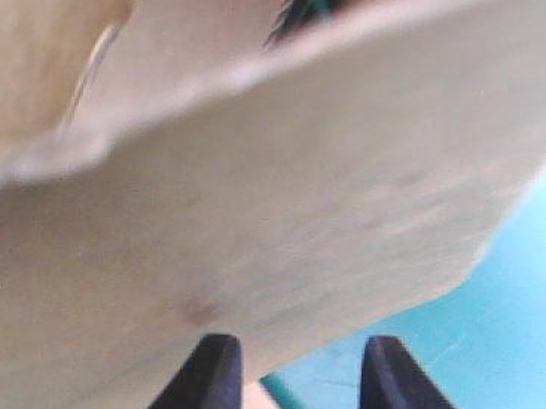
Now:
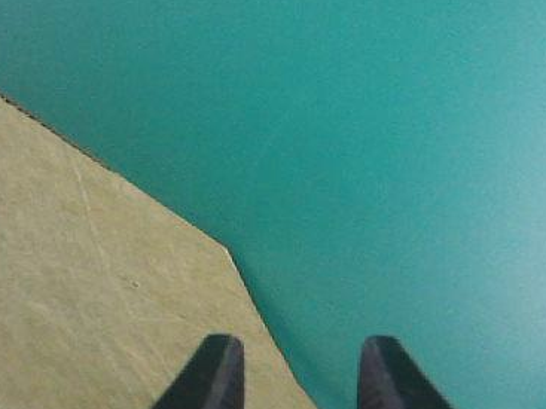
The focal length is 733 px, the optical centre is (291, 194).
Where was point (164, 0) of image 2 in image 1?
out of view
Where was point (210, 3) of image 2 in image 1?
out of view
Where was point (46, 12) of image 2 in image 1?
out of view
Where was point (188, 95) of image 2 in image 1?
out of view
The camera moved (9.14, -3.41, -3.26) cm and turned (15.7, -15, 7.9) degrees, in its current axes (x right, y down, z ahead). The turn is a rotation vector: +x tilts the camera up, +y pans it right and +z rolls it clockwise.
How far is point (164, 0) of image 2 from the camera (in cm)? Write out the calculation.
Match in image 1: out of view, so can't triangulate
Depth by eye ≈ 32.1 cm
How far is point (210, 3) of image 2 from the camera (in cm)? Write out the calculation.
Match in image 1: out of view, so can't triangulate
Depth by eye ≈ 30.7 cm
